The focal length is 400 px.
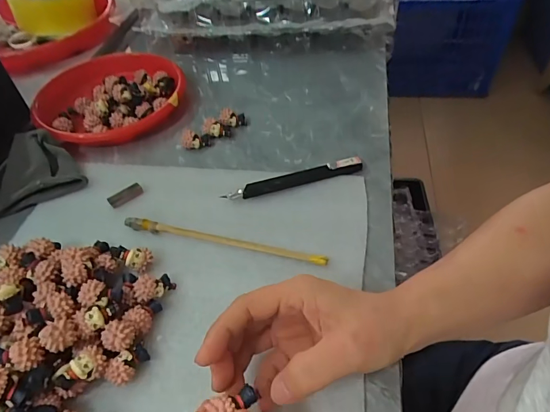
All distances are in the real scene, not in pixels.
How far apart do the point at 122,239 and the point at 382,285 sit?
0.747 feet

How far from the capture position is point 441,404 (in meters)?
0.367

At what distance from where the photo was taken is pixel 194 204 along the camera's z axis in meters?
0.375

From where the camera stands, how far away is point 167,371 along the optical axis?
11.05 inches

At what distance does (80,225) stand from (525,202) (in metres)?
0.380

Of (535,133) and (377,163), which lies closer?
(377,163)

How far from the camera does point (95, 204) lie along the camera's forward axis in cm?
38.9

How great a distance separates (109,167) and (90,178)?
0.074 ft

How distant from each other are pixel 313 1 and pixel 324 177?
0.889ft

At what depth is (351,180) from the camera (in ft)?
1.294

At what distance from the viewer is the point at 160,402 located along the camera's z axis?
0.268m

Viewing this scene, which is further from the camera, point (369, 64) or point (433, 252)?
point (433, 252)

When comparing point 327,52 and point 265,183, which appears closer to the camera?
point 265,183

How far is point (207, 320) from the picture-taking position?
0.999 ft

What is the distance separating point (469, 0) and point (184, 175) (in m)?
1.719

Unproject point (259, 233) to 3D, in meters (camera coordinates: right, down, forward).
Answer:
(-0.013, 0.024, 0.349)

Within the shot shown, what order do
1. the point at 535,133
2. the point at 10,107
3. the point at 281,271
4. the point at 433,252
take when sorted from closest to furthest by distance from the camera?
the point at 281,271 → the point at 10,107 → the point at 433,252 → the point at 535,133

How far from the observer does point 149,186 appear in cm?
39.8

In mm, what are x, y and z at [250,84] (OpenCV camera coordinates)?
(-35, -176, 585)

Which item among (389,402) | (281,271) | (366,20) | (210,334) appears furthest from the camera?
(366,20)

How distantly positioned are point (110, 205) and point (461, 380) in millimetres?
363

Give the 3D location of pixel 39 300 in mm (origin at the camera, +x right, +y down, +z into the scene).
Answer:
(-166, 67, 285)

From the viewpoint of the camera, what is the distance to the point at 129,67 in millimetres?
545
